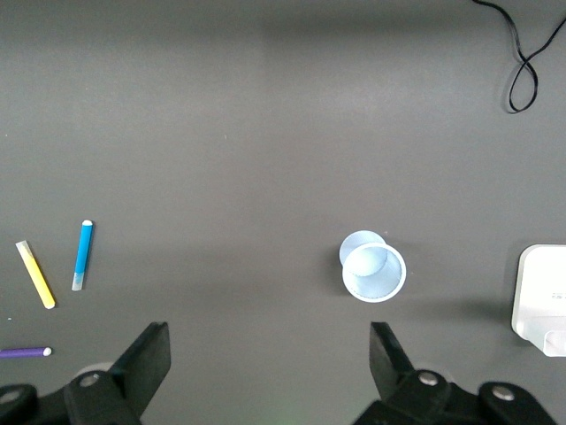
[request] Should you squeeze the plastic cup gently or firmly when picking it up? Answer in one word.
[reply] Gently
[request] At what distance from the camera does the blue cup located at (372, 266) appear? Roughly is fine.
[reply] 571 mm
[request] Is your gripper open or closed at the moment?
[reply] Your gripper is open, with its two fingers spread apart.
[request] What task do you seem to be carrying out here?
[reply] You may be picking up the scattered markers and putting them in the cup.
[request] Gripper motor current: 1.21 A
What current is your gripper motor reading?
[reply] Your gripper motor current reads 1.21 A.
